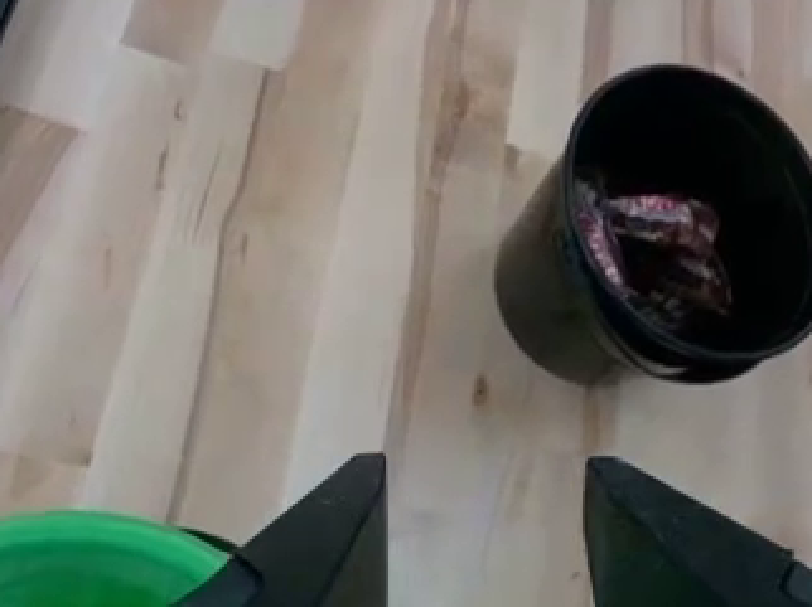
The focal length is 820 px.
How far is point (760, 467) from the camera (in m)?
0.477
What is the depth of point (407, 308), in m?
0.435
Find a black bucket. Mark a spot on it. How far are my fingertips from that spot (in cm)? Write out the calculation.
Where the fingertips would meet: pixel (491, 490), depth ≈ 11.0 cm
Black bucket: pixel (674, 129), depth ≈ 42.0 cm
Ahead = object depth - fingertip depth = 42.0 - 11.0 = 31.0 cm
Right of the fingertips ≈ 12.3 cm
Down from the fingertips ≈ -13.2 cm
Straight-line distance = √(ahead² + right² + down²) = √(31.0² + 12.3² + (-13.2)²) = 35.9 cm
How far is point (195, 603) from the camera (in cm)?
6.6
